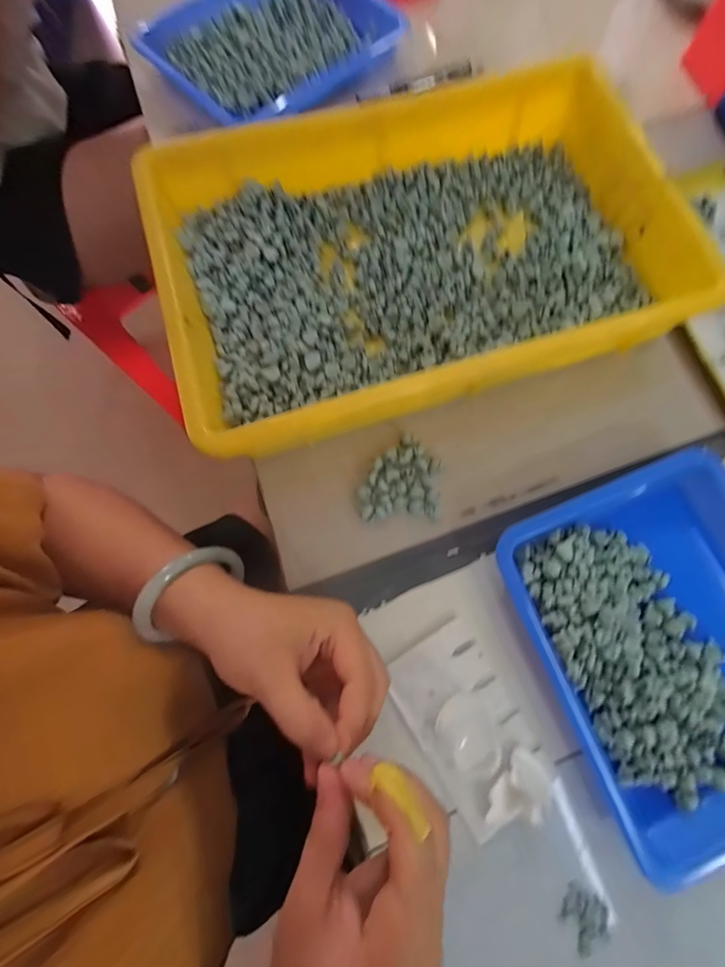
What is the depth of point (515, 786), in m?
0.23
